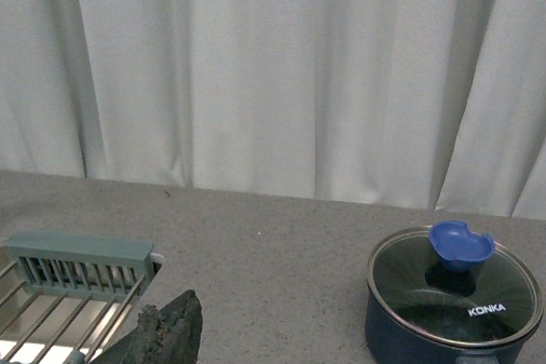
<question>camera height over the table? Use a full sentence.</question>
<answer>The lens's height over the table is 355 mm.</answer>
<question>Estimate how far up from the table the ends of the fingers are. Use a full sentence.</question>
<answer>The fingertips are 285 mm off the table.</answer>
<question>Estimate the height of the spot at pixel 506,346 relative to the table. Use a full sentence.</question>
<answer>Relative to the table, the height of the spot at pixel 506,346 is 82 mm.</answer>
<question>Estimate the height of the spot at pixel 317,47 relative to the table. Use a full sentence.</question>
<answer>Measured up from the table, the spot at pixel 317,47 is at 240 mm.</answer>
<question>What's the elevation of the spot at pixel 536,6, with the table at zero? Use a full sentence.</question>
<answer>Measured up from the table, the spot at pixel 536,6 is at 310 mm.</answer>
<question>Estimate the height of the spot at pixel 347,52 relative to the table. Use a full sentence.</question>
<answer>Relative to the table, the height of the spot at pixel 347,52 is 234 mm.</answer>
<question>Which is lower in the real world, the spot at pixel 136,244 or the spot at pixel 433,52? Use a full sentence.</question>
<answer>Of the spot at pixel 136,244 and the spot at pixel 433,52, the spot at pixel 136,244 is lower.</answer>
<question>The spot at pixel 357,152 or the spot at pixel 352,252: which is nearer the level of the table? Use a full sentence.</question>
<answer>Of the spot at pixel 357,152 and the spot at pixel 352,252, the spot at pixel 352,252 is lower.</answer>
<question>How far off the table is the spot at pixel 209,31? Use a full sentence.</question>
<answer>The spot at pixel 209,31 is 251 mm above the table.</answer>
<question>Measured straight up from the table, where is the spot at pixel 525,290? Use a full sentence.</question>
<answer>Measured up from the table, the spot at pixel 525,290 is at 85 mm.</answer>
